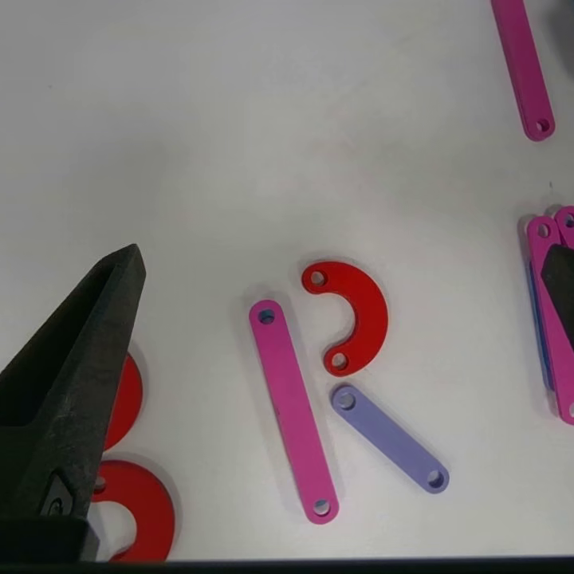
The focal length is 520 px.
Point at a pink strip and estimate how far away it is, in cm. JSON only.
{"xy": [296, 423], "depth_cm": 29.4}
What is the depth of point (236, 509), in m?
0.29
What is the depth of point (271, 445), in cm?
30.0
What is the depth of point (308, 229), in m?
0.31
